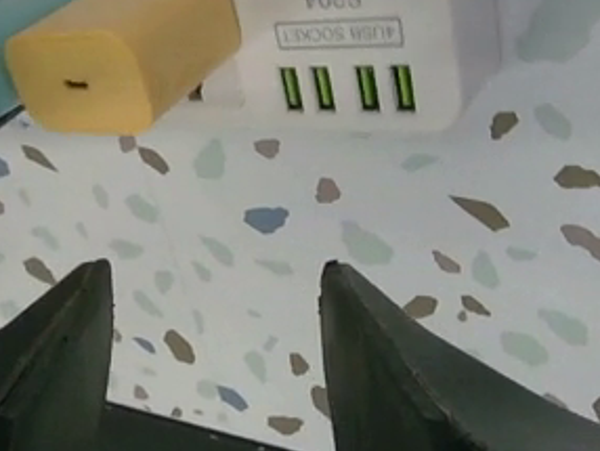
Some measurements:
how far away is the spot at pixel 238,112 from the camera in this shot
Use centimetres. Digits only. 23.2
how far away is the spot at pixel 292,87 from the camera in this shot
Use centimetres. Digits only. 21.9
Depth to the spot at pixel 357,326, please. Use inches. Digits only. 4.6
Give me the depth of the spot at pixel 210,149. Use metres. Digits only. 0.288
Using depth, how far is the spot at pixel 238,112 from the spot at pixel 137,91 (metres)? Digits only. 0.051
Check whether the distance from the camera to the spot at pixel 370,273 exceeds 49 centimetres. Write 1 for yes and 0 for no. 0
